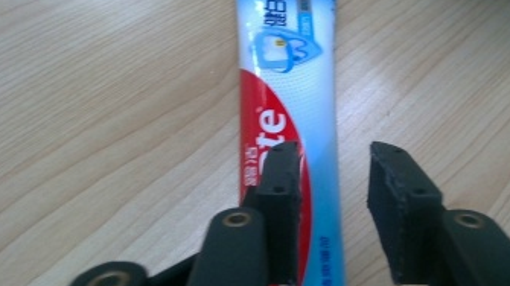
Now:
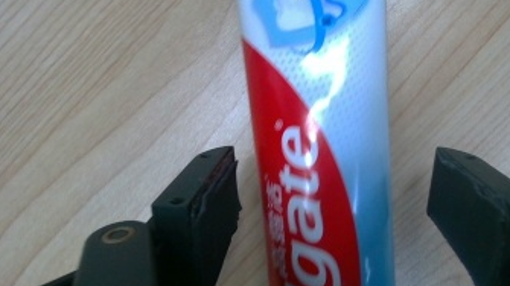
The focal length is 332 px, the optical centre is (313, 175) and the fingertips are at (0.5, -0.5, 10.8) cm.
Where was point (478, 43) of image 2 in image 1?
[399, 96]
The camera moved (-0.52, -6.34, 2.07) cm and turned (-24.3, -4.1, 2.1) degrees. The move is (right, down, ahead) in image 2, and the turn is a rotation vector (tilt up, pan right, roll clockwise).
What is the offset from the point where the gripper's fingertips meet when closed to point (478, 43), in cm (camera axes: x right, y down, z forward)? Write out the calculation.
In image 1: (399, 96)
Lens distortion: small
With the camera's turn undone = (399, 96) rotated by (24.3, 4.1, -2.1) degrees = (442, -91)
Parallax in y = -91 - 43 = -134 px
Pixels from centre = -91 - 175 = -266 px
Depth = (focal length * move down - pixels from centre * move ahead) / parallax = (332 * (-6.34) - (-266) * 2.07) / (-134) = (-2104.88 - (-550.62)) / (-134) = -1554.26 / (-134) = 11.6 cm
Right of the camera = (x - centre x) * depth / focal length = (478 - 313) * 11.6 / 332 = 5.8 cm
Down from the camera = (y - centre y) * depth / focal length = (43 - 175) * 11.6 / 332 = -4.6 cm
From the fingertips = (right, down, depth) - fingertips = (5.8, -4.6, 11.6) - (0.5, -0.5, 10.8) = (5.3, -4.1, 0.8) cm
Would the fingertips close on that exact spot? no
